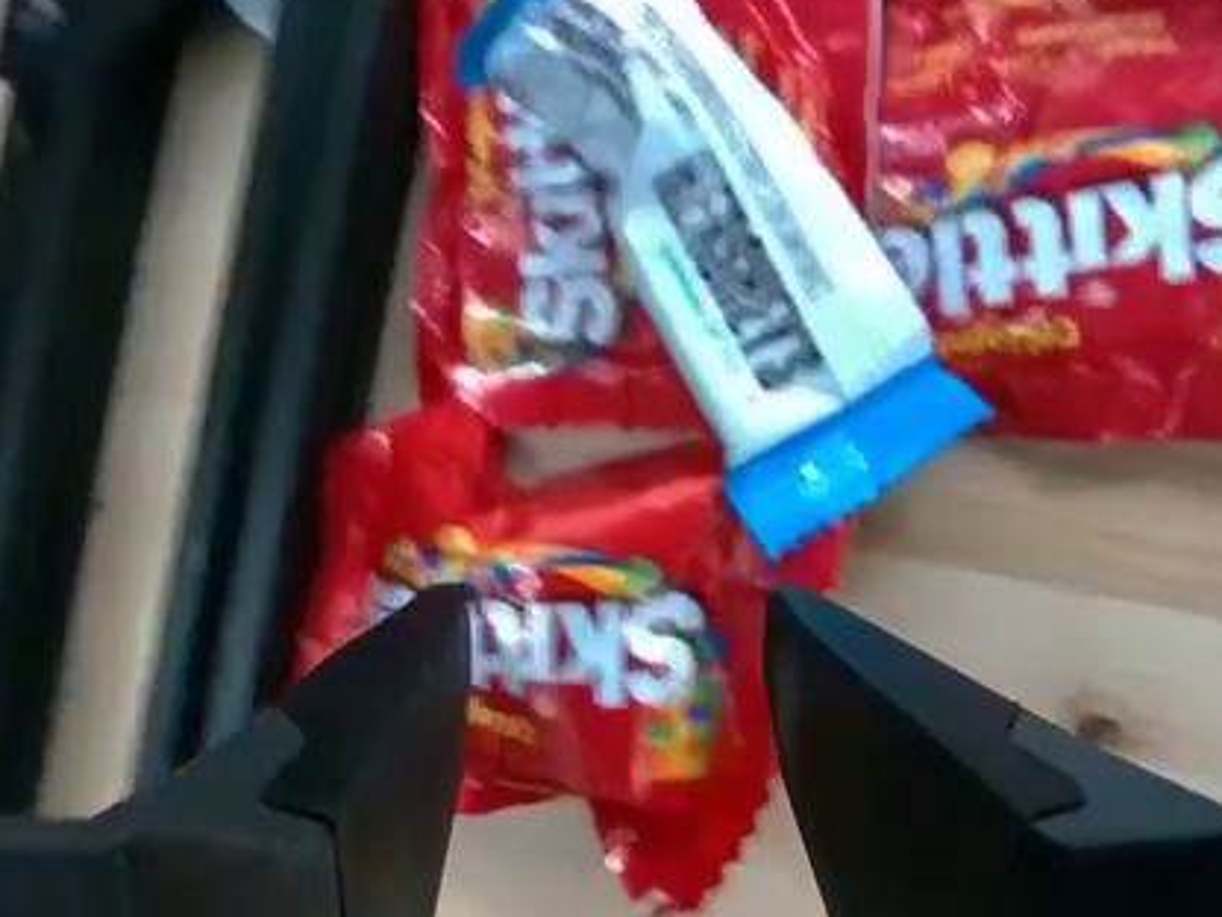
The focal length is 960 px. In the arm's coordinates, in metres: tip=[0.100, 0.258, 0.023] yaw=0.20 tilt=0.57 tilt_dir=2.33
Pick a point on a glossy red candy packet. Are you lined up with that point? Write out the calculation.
Glossy red candy packet: at (609, 562)
Spot straight below the gripper: (661, 630)
Offset right in the picture: about -0.007 m
Offset up in the picture: about 0.009 m
Picture right, in the arm's axes = (cos(yaw), sin(yaw)) = (cos(0.20), sin(0.20)) = (0.980, 0.199)
Picture up, in the arm's axes = (-sin(yaw), cos(yaw)) = (-0.199, 0.980)
Move = offset right * picture right + offset up * picture up = -0.007 * (0.980, 0.199) + 0.009 * (-0.199, 0.980) = (-0.009, 0.007) m
New position = tip + move = (0.100, 0.258) + (-0.009, 0.007) = (0.091, 0.265) m
Distance to move = sqrt((-0.009)^2 + 0.007^2) = 0.011 m
Lined up (within 0.02 m)? 0.011 < 0.02, so yes
